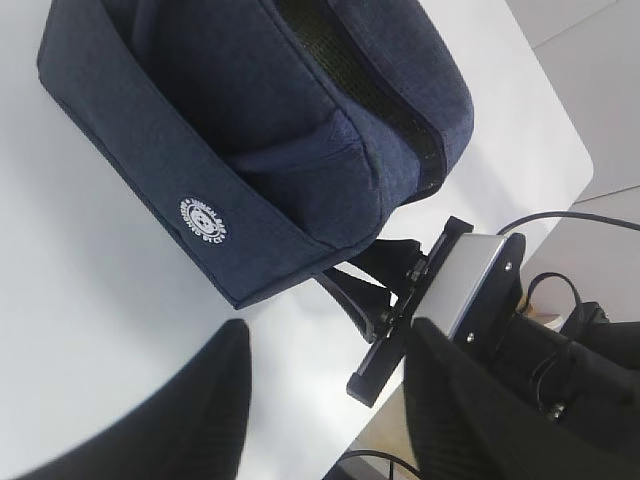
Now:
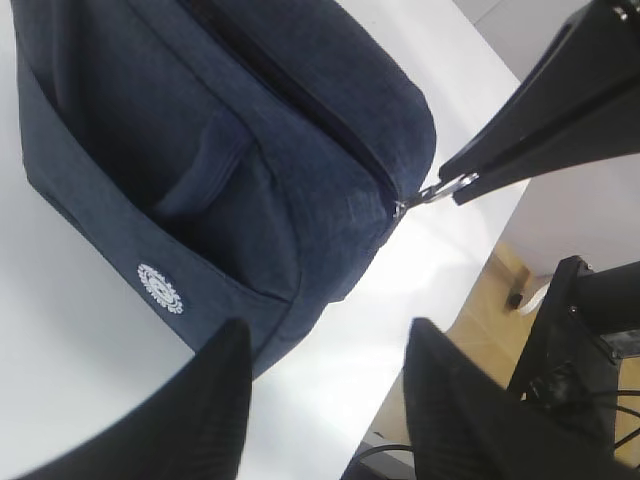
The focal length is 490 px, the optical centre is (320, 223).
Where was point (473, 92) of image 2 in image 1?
[525, 116]
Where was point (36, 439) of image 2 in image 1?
[39, 372]
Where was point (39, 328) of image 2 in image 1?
[62, 263]
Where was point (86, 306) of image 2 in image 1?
[112, 251]
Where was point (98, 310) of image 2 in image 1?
[122, 257]
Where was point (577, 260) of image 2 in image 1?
[595, 307]
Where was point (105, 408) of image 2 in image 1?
[112, 355]
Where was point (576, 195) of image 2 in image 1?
[599, 240]
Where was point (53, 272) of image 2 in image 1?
[86, 211]
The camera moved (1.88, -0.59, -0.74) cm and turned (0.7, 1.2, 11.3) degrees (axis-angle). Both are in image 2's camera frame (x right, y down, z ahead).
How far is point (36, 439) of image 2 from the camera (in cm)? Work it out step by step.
In image 1: (39, 372)
Lens distortion: small
With the camera's turn undone = (39, 372) rotated by (-0.7, -1.2, -11.3) degrees = (60, 434)
Disparity in x = 60 − 36 = 24 px
Pixels from centre = 60 − 320 = -260 px
Depth = (focal length × move right − pixels from centre × move ahead) / disparity = (490 × 1.88 − (-260) × (-0.74)) / 24 = (921.2 − 192.4) / 24 = 728.8 / 24 = 30.4 cm
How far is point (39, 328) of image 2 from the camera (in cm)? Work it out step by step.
In image 1: (62, 263)
Lens distortion: small
With the camera's turn undone = (62, 263) rotated by (-0.7, -1.2, -11.3) degrees = (62, 321)
Disparity in x = 62 − 39 = 23 px
Pixels from centre = 62 − 320 = -258 px
Depth = (focal length × move right − pixels from centre × move ahead) / disparity = (490 × 1.88 − (-258) × (-0.74)) / 23 = (921.2 − 190.92) / 23 = 730.28 / 23 = 31.8 cm
